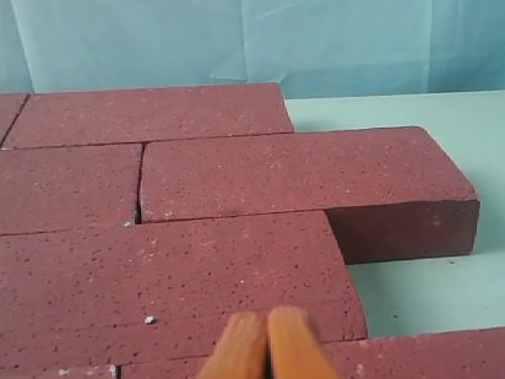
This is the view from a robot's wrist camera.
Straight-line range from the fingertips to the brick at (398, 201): 12.0 inches.
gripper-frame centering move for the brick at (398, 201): Right: 3.5 inches and down: 3.0 inches.
